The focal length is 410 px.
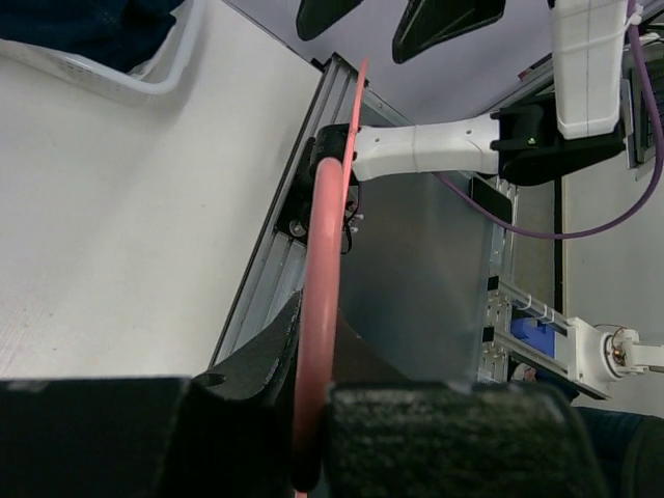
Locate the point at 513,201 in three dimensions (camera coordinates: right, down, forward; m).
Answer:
(0.464, -0.132, 1.029)

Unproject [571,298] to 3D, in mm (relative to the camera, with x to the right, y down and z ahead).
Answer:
(1477, 273, 2475)

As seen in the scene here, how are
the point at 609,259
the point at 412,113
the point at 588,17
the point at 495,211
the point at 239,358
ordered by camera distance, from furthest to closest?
the point at 609,259
the point at 495,211
the point at 412,113
the point at 588,17
the point at 239,358

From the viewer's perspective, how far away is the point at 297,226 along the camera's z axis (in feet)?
2.193

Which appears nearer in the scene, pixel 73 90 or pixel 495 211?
pixel 73 90

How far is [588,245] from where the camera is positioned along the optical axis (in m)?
2.483

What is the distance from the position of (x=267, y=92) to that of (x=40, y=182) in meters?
0.386

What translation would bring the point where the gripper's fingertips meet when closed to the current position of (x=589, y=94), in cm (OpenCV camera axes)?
(25.6, -17.0, 24.0)

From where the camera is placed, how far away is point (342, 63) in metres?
0.839

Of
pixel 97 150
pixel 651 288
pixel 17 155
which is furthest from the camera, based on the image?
pixel 651 288

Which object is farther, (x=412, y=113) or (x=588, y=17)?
(x=412, y=113)

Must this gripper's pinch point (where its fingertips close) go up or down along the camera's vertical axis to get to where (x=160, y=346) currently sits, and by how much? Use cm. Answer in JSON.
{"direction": "down", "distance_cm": 10.2}

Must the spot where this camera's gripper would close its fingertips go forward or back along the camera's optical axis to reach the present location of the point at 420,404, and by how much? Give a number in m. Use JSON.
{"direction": "back", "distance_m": 0.117}

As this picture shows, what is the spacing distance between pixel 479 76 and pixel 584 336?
25.25 inches

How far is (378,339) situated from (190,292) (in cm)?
32.6

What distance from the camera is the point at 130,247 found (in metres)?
0.534

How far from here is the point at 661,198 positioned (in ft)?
7.223

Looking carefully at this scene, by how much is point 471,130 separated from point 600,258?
2384mm

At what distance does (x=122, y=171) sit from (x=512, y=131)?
50.4 cm

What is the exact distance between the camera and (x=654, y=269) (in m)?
2.113

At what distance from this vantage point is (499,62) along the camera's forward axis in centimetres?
72.4

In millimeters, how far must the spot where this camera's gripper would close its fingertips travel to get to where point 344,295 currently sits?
548

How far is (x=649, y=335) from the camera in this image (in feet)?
6.687

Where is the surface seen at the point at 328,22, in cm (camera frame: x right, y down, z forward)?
(-0.1, -14.3, 24.9)

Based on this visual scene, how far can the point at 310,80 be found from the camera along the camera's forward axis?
2.582 ft

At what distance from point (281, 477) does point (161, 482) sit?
2.00 inches

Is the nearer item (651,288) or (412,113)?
(412,113)
